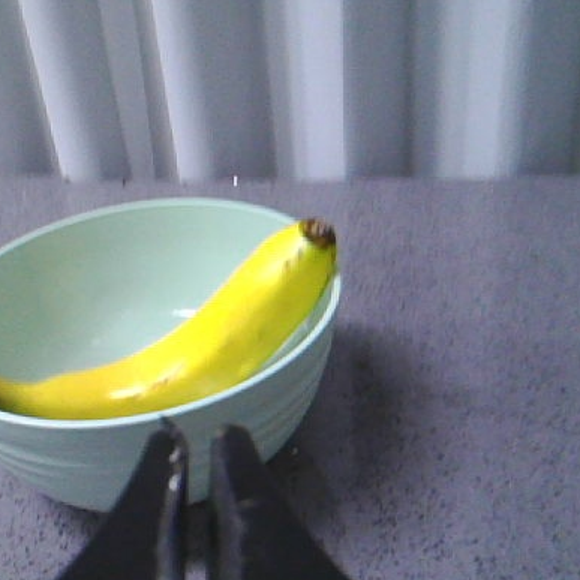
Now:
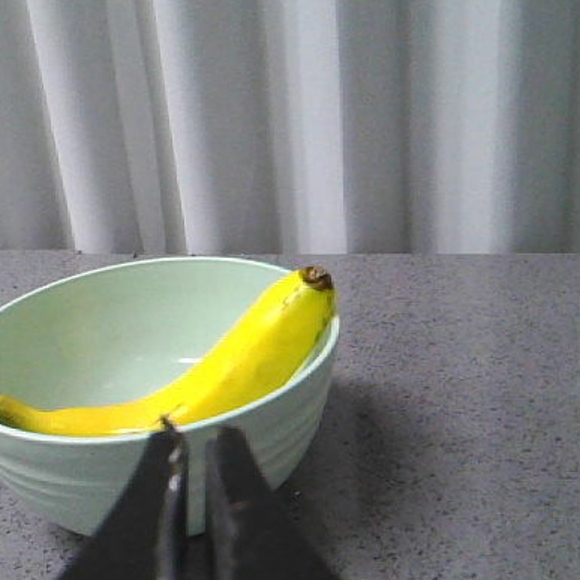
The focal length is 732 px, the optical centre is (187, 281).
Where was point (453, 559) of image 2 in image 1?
[454, 524]
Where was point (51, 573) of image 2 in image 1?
[46, 543]
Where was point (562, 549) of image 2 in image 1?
[566, 512]
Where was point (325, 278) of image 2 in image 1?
[328, 234]
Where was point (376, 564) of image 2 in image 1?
[376, 529]
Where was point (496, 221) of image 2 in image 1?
[504, 141]
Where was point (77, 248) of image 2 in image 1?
[63, 172]
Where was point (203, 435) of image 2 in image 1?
[196, 421]
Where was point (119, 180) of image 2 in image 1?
[104, 100]
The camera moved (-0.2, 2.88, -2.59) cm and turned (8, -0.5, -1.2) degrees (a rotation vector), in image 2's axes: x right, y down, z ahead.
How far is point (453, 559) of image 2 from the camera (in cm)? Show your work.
Match in image 1: (454, 524)
Lens distortion: small
Without the rotation = (454, 524) rotated by (-8, 0.5, 1.2) degrees = (471, 651)
Shift in y = 651 − 559 = 92 px
Pixels from centre = 651 − 281 = 370 px
Depth = (focal length × move down − pixels from centre × move ahead) / shift = (732 × 2.88 − 370 × (-2.59)) / 92 = (2108.16 − (-958.3)) / 92 = 3066.46 / 92 = 33.3 cm
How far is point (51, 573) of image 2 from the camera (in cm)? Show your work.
Match in image 1: (46, 543)
Lens distortion: small
Without the rotation = (46, 543) rotated by (-8, 0.5, 1.2) degrees = (37, 661)
Shift in y = 661 − 573 = 88 px
Pixels from centre = 661 − 281 = 380 px
Depth = (focal length × move down − pixels from centre × move ahead) / shift = (732 × 2.88 − 380 × (-2.59)) / 88 = (2108.16 − (-984.2)) / 88 = 3092.36 / 88 = 35.1 cm
